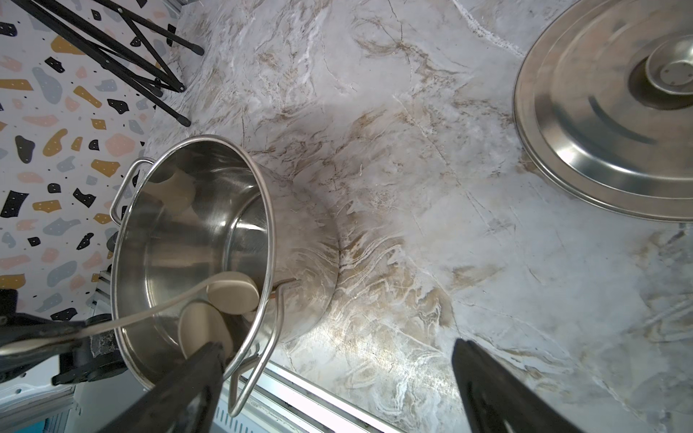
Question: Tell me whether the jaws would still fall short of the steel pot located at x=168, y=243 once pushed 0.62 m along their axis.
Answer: no

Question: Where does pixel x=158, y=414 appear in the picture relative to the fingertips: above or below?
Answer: Pixel x=158, y=414 appears below the fingertips in the picture.

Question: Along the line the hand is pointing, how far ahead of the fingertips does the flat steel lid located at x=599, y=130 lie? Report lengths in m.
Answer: 0.208 m in the pointing direction.

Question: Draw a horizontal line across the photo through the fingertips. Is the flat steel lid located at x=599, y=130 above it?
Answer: Yes.

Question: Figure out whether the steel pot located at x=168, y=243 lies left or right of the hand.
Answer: Left.

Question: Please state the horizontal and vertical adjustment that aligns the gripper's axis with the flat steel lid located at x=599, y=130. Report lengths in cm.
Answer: Move 27.3 cm right and 4.8 cm up.

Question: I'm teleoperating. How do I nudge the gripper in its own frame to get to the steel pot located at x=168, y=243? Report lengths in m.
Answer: You'd move 0.275 m left, 0.120 m down and 0.259 m forward.

